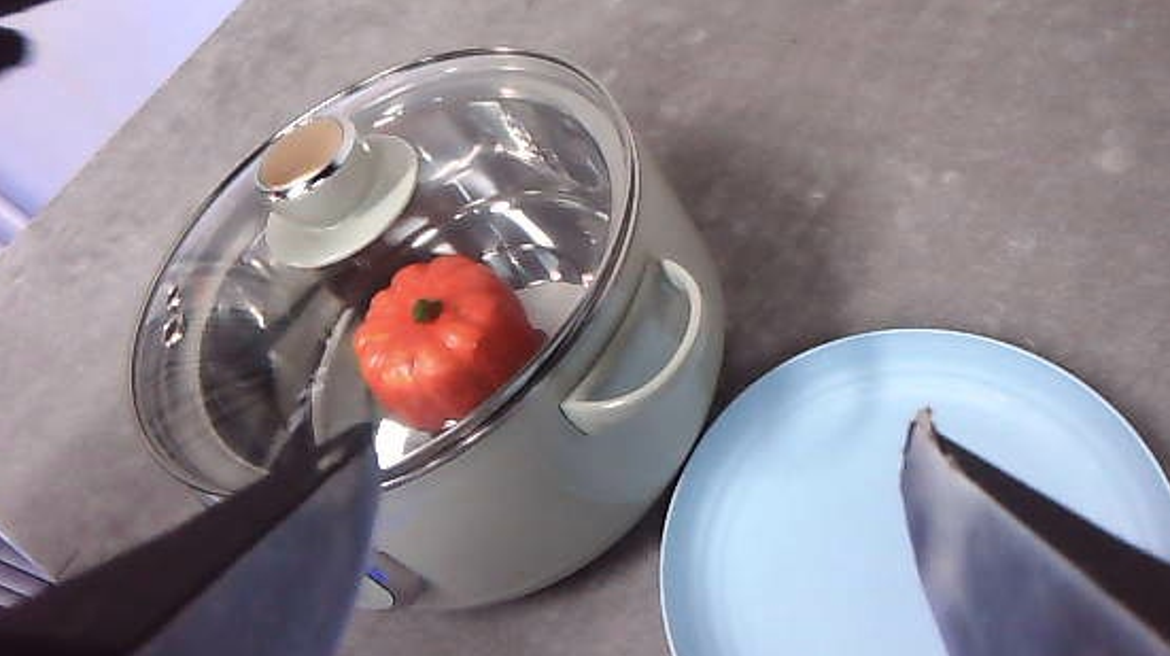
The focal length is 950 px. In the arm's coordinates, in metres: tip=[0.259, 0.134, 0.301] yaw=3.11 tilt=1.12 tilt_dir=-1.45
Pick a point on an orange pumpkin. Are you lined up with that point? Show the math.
Orange pumpkin: pixel (444, 334)
Spot straight below the gripper: below the picture
Gap right in the picture ≈ -0.143 m
Gap up in the picture ≈ 0.180 m
Picture right, in the arm's axes = (cos(yaw), sin(yaw)) = (cos(3.11), sin(3.11)) = (-1.000, 0.032)
Picture up, in the arm's axes = (-sin(yaw), cos(yaw)) = (-0.032, -1.000)
Move = gap right × picture right + gap up × picture up = -0.143 × (-1.000, 0.032) + 0.180 × (-0.032, -1.000) = (0.137, -0.185) m
Target = tip + move = (0.259, 0.134) + (0.137, -0.185) = (0.396, -0.051) m
Distance to move = √(0.137² + (-0.185)²) = 0.230 m
Lined up (within 0.02 m)? 0.230 ≥ 0.02, so no
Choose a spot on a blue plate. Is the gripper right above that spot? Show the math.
Blue plate: pixel (799, 620)
Spot straight below the gripper: below the picture
Gap right in the picture ≈ 0.024 m
Gap up in the picture ≈ -0.038 m, after correcting for the viewing angle (in raw pixels, the point is above the landing spot)
Picture right, in the arm's axes = (cos(yaw), sin(yaw)) = (cos(3.11), sin(3.11)) = (-1.000, 0.032)
Picture up, in the arm's axes = (-sin(yaw), cos(yaw)) = (-0.032, -1.000)
Move = gap right × picture right + gap up × picture up = 0.024 × (-1.000, 0.032) + (-0.038) × (-0.032, -1.000) = (-0.023, 0.039) m
Target = tip + move = (0.259, 0.134) + (-0.023, 0.039) = (0.236, 0.173) m
Distance to move = √((-0.023)² + 0.039²) = 0.045 m
Lined up (within 0.02 m)? 0.045 ≥ 0.02, so no
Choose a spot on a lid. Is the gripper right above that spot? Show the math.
Lid: pixel (491, 158)
Spot straight below the gripper: below the picture
Gap right in the picture ≈ -0.142 m
Gap up in the picture ≈ 0.303 m
Picture right, in the arm's axes = (cos(yaw), sin(yaw)) = (cos(3.11), sin(3.11)) = (-1.000, 0.032)
Picture up, in the arm's axes = (-sin(yaw), cos(yaw)) = (-0.032, -1.000)
Move = gap right × picture right + gap up × picture up = -0.142 × (-1.000, 0.032) + 0.303 × (-0.032, -1.000) = (0.132, -0.308) m
Target = tip + move = (0.259, 0.134) + (0.132, -0.308) = (0.391, -0.174) m
Distance to move = √(0.132² + (-0.308)²) = 0.335 m
Lined up (within 0.02 m)? 0.335 ≥ 0.02, so no
